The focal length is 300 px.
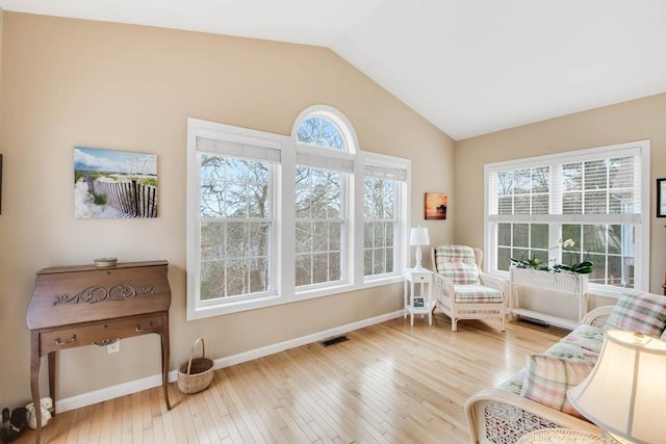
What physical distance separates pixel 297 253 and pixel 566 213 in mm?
3425

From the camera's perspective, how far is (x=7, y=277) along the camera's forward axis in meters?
2.00

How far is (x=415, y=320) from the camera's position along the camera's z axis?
4.05m

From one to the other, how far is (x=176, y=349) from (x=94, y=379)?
22.0 inches

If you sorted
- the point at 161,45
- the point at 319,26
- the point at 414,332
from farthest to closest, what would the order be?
the point at 414,332
the point at 319,26
the point at 161,45

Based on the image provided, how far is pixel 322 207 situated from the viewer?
11.6 feet

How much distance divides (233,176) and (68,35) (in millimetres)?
1499

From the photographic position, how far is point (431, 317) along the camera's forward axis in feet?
12.8

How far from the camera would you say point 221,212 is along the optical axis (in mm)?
2832

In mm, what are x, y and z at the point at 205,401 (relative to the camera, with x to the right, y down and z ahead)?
(-969, 1369, 2266)

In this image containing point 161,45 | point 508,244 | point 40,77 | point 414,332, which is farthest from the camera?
point 508,244

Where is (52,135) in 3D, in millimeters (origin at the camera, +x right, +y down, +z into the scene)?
(-1978, -609, 2102)

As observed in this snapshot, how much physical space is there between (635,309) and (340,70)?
139 inches

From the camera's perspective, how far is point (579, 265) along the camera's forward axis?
3.44 meters

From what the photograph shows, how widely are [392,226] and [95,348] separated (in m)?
3.41

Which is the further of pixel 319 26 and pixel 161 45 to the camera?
pixel 319 26

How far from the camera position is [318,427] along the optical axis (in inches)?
78.8

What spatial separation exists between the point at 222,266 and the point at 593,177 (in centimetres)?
435

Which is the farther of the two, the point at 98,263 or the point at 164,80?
the point at 164,80

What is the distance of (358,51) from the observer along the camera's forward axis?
3.40 m

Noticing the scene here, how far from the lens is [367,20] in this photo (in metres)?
2.91

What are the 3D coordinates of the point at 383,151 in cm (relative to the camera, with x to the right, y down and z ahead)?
(67, -94, 398)

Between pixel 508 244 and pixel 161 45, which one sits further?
pixel 508 244
